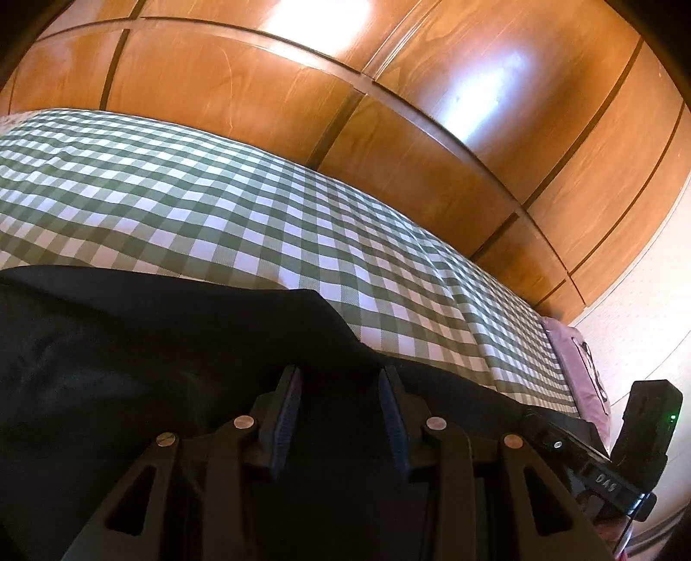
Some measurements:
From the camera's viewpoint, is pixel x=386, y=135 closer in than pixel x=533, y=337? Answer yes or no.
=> yes
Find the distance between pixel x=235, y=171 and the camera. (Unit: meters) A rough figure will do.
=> 0.22 meters
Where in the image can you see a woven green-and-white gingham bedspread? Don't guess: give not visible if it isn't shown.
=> x=259, y=216
